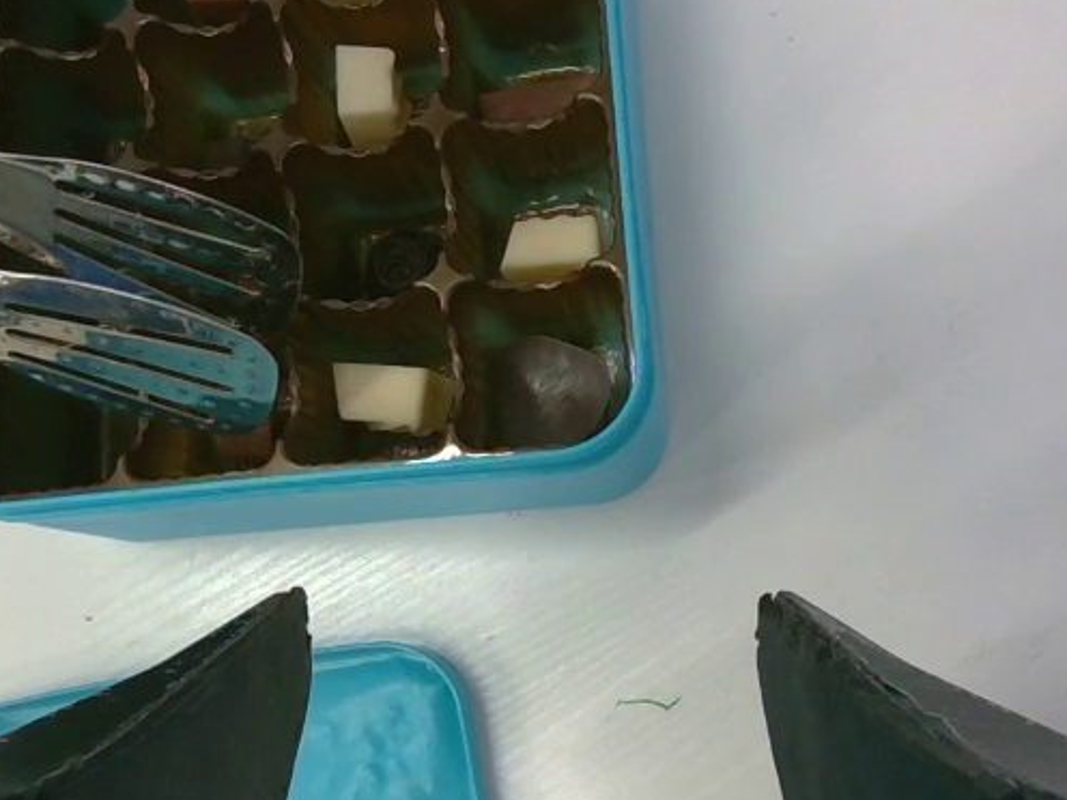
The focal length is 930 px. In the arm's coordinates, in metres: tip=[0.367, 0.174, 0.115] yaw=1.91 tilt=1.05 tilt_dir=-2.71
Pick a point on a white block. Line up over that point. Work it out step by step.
White block: at (371, 104)
Going straight down, the gripper lands at: (597, 628)
Gap right in the picture ~ -0.055 m
Gap up in the picture ~ 0.139 m
Picture right, in the arm's axes = (cos(yaw), sin(yaw)) = (cos(1.91), sin(1.91)) = (-0.333, 0.943)
Picture up, in the arm's axes = (-sin(yaw), cos(yaw)) = (-0.943, -0.333)
Move = gap right * picture right + gap up * picture up = -0.055 * (-0.333, 0.943) + 0.139 * (-0.943, -0.333) = (-0.113, -0.098) m
Goal = tip + move = (0.367, 0.174) + (-0.113, -0.098) = (0.254, 0.076) m
Distance to move = sqrt((-0.113)**2 + (-0.098)**2) = 0.150 m
Lined up before moving (within 0.02 m)? 0.150 >= 0.02, so no
